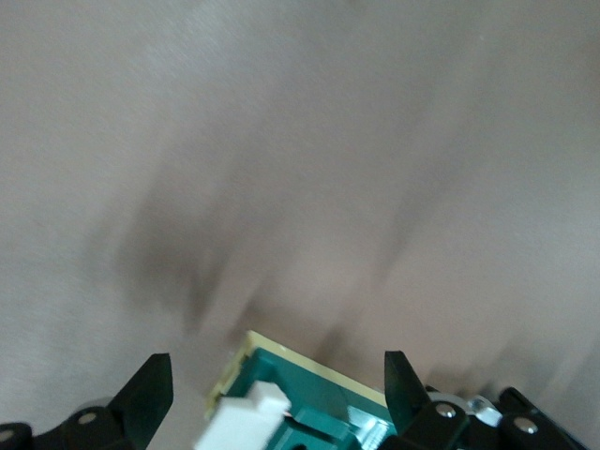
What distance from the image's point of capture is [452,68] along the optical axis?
0.615 feet

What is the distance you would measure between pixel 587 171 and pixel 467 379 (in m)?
0.157

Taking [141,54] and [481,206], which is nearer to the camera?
[141,54]

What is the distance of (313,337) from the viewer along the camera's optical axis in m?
0.199

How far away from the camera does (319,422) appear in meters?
0.153

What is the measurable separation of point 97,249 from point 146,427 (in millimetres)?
76

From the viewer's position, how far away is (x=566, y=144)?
0.223m

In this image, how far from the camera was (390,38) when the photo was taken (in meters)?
0.174

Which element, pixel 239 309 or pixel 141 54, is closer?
pixel 141 54

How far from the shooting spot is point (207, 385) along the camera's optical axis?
18.6 centimetres

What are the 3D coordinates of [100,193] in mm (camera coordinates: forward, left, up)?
(152, 85, 14)

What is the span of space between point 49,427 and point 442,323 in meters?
0.215

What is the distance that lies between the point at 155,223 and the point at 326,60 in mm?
108

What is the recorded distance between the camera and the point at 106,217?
15.5 centimetres

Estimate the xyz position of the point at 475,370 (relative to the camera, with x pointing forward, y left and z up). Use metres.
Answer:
(0.243, -0.117, -0.098)

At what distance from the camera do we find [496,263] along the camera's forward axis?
22.7 cm

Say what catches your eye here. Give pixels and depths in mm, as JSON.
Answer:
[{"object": "switch", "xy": [319, 408], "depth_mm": 154}]

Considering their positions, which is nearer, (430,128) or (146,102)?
(146,102)
